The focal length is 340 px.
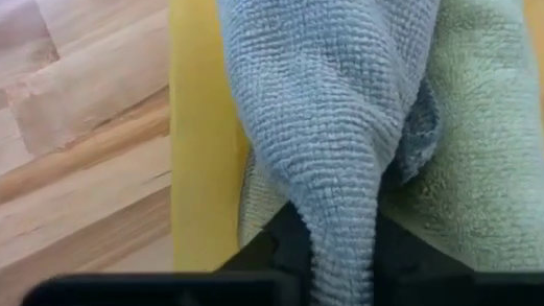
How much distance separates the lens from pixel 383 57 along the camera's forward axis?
7.5cm

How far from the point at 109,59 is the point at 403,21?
160mm

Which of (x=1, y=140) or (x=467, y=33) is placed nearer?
(x=467, y=33)

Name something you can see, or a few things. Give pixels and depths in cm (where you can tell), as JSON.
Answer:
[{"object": "grey-blue towel", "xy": [327, 89], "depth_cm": 7.4}, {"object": "basket", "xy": [202, 109]}, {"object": "green towel", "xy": [489, 141], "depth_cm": 8.5}]

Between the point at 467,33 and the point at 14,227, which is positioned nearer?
the point at 467,33

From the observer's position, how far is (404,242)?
68 millimetres

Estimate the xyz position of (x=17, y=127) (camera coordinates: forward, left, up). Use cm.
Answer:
(18.7, 13.6, 1.4)

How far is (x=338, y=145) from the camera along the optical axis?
0.233 ft

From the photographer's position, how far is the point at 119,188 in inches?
7.06

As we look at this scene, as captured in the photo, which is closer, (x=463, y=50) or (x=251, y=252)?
(x=251, y=252)

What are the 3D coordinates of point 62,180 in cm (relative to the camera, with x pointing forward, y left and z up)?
(18.3, 10.9, -1.4)

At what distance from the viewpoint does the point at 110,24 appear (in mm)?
186

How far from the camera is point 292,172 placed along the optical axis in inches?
2.88

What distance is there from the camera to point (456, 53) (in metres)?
0.09

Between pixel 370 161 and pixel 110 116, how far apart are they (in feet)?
0.51

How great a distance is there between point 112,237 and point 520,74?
187mm

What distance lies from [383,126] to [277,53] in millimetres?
30

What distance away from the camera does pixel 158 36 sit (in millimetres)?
183
